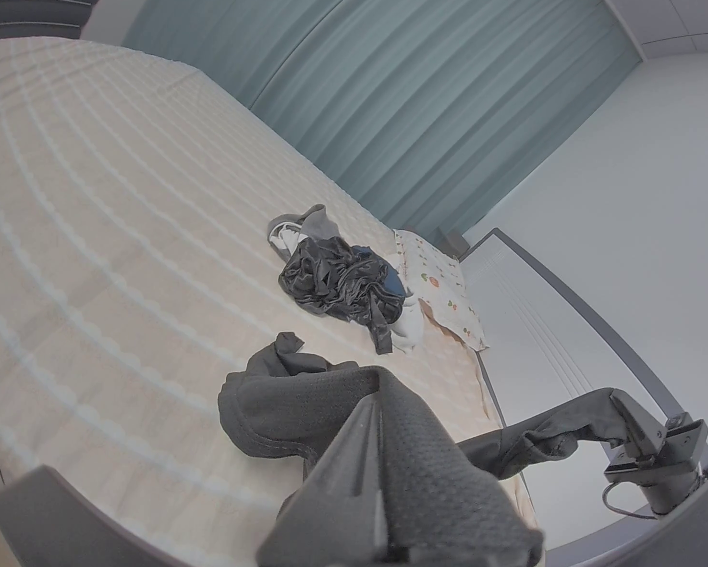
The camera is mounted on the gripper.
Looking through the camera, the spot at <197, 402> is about 25 centimetres away.
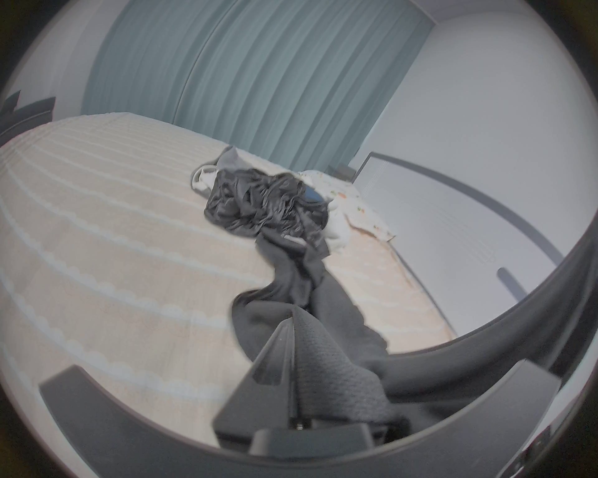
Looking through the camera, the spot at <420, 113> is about 76 centimetres away.
